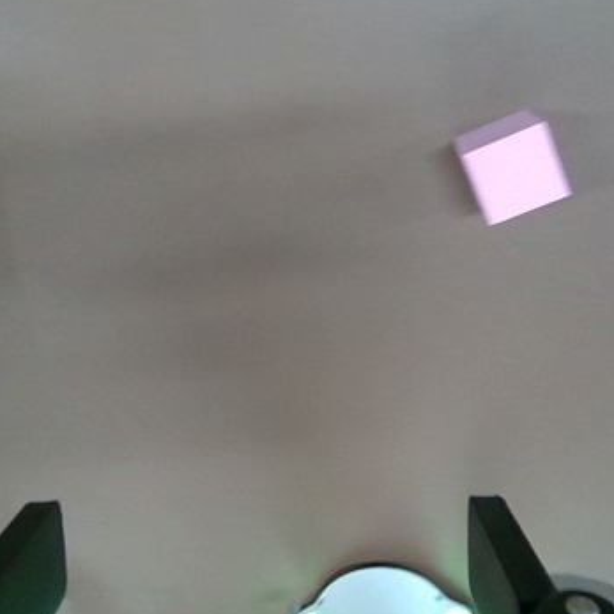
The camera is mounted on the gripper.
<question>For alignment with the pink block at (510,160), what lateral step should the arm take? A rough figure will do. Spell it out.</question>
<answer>Right: one hundred fifty-eight millimetres</answer>
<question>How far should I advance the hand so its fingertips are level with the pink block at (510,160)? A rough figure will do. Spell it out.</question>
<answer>Three hundred forty-seven millimetres</answer>
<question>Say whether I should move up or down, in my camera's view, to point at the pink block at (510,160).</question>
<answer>Up</answer>
